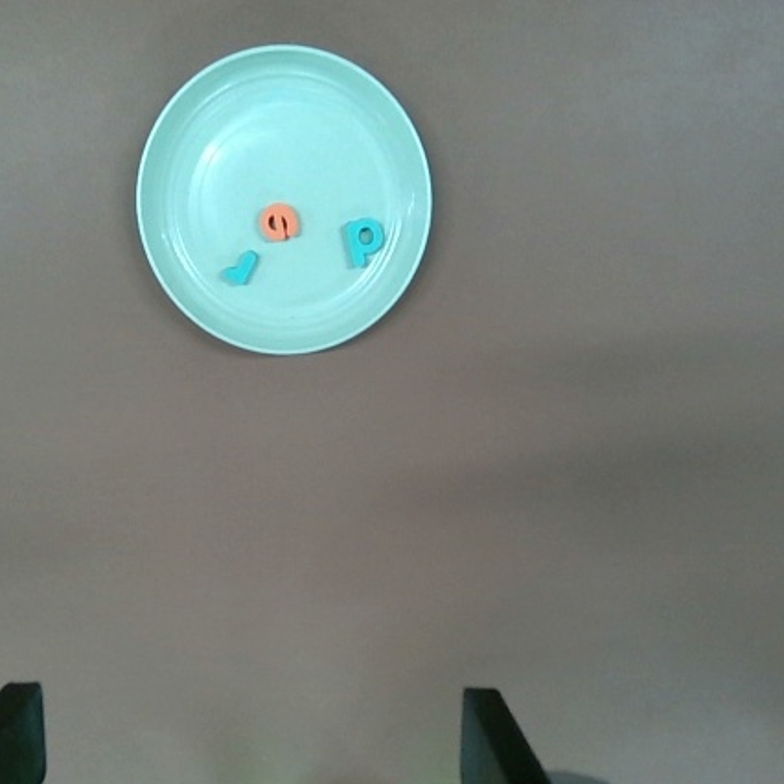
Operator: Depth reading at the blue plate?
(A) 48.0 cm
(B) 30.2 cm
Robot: (A)
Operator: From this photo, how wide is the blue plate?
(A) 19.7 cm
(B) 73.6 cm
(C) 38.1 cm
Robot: (A)
